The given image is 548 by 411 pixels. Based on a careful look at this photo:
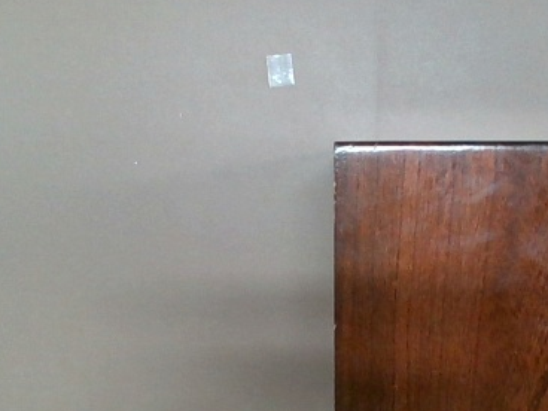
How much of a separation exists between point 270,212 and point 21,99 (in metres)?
0.265

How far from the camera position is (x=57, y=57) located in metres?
0.577

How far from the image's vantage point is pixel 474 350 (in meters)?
0.341

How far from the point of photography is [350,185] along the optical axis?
1.126 ft

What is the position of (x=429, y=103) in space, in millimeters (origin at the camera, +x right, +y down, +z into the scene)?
(147, -96, 534)

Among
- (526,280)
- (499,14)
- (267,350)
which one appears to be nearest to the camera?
(526,280)

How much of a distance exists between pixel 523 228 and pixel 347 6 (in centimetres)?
29.7

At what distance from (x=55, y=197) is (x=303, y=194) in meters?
0.243

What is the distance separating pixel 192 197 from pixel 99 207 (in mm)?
94

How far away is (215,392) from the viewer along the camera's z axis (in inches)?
22.91

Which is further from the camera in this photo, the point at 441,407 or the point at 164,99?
the point at 164,99

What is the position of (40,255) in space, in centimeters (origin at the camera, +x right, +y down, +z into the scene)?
(-23.0, 5.0, 59.4)

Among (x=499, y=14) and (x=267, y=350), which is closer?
(x=499, y=14)

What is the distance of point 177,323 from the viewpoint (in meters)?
0.581

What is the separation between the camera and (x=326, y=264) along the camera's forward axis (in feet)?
1.832

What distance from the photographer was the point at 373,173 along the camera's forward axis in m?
0.341

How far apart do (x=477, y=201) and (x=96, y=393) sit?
0.444m

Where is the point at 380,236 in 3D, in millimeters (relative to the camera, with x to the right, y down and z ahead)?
(64, 18, 343)

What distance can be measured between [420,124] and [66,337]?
1.343ft

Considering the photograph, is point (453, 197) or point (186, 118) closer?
point (453, 197)

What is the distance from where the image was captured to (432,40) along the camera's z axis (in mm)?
530

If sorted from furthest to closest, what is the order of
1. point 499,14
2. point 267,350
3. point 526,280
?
point 267,350
point 499,14
point 526,280

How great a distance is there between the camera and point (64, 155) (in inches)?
22.96
